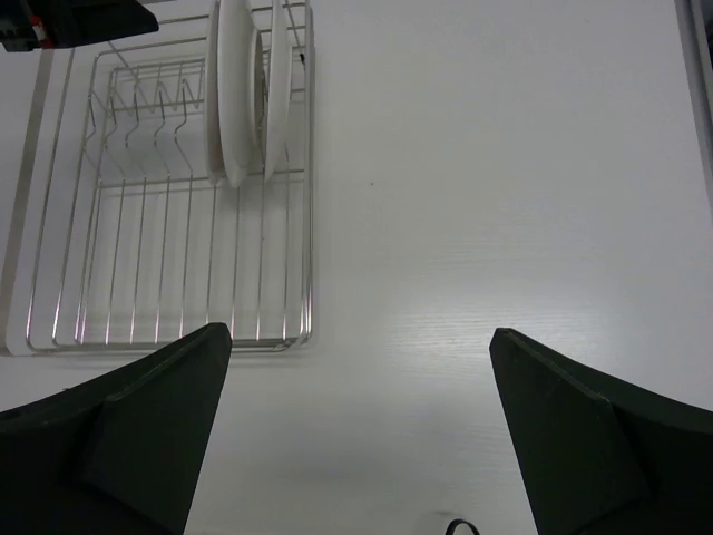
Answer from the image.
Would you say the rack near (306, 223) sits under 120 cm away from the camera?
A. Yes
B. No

A

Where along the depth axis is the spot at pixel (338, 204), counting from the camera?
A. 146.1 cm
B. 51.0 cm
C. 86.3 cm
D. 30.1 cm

B

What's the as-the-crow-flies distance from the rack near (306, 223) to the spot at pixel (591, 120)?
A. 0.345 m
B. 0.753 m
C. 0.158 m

A

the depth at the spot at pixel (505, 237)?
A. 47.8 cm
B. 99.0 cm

A

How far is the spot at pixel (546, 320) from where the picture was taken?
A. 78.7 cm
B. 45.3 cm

B

